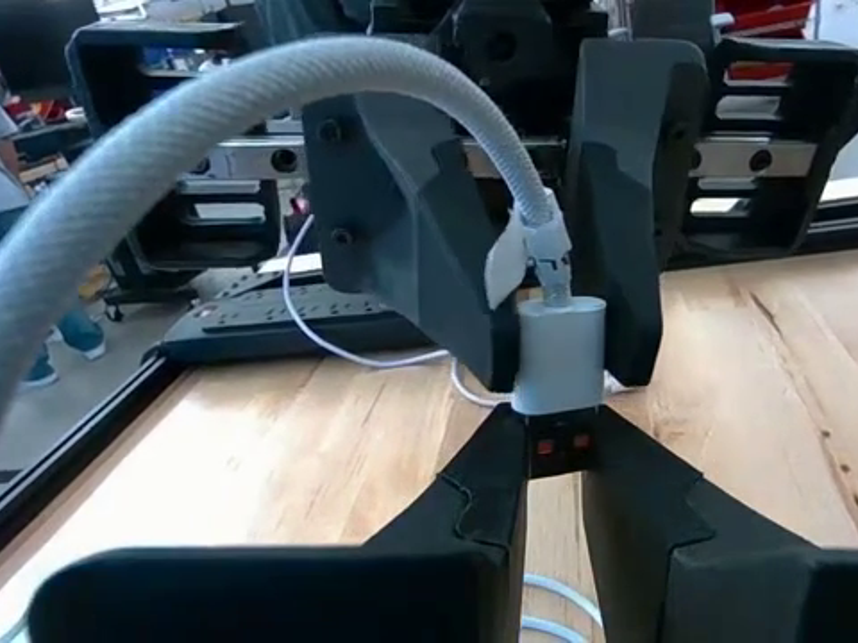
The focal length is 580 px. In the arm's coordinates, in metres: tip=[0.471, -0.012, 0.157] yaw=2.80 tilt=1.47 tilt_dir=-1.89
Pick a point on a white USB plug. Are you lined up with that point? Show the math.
White USB plug: pixel (560, 354)
Going straight down, the gripper lands at: (550, 426)
Error right in the image ~ 0.004 m
Error up in the image ~ -0.018 m (measured parallel to the ground, though from here the point appears above the landing spot)
Image right, in the arm's axes = (cos(yaw), sin(yaw)) = (cos(2.80), sin(2.80)) = (-0.942, 0.335)
Image up, in the arm's axes = (-sin(yaw), cos(yaw)) = (-0.335, -0.942)
Move = error right * image right + error up * image up = 0.004 * (-0.942, 0.335) + (-0.018) * (-0.335, -0.942) = (0.002, 0.018) m
New position = tip + move = (0.471, -0.012) + (0.002, 0.018) = (0.473, 0.006) m
Distance to move = sqrt(0.002**2 + 0.018**2) = 0.018 m
Lined up (within 0.02 m)? 0.018 < 0.02, so yes
